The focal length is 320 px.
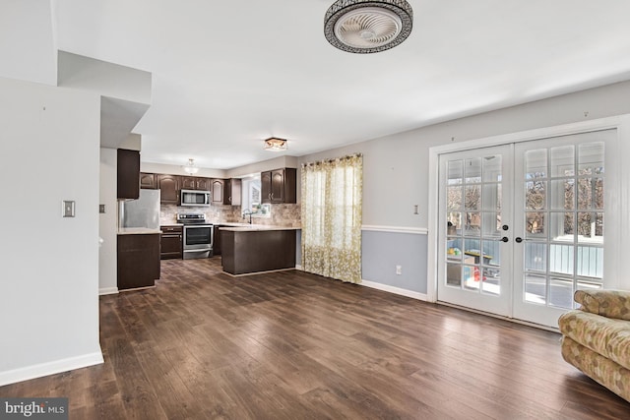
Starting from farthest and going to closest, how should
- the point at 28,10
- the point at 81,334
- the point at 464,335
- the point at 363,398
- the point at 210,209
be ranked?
the point at 210,209, the point at 464,335, the point at 81,334, the point at 363,398, the point at 28,10

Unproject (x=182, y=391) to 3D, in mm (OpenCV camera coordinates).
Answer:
(-869, 1195, 2123)

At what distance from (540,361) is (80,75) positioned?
166 inches

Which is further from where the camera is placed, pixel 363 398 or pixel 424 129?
pixel 424 129

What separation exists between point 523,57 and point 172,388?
3.45 metres

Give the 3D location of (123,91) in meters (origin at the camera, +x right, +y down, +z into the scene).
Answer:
(-1.55, -0.96, 2.62)

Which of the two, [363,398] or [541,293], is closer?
[363,398]

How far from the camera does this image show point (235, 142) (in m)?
5.53

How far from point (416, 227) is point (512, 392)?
2565 mm

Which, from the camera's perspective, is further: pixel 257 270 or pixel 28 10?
pixel 257 270

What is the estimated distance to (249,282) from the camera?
5441 mm

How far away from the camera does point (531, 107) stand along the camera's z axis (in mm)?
3406

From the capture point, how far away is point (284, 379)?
2.30 m

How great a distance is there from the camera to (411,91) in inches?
125

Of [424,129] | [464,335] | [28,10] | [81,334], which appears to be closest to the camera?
[28,10]

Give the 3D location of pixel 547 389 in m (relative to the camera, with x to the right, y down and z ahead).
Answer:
(1.58, 1.21, 2.19)

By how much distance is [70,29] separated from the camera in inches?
82.0

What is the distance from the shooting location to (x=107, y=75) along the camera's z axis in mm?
2561

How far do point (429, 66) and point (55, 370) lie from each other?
3.65 meters

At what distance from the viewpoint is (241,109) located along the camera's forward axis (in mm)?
3766

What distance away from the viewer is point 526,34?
2.13 metres

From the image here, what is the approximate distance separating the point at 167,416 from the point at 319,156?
16.6 ft

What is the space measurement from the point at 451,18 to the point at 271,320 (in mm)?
3152
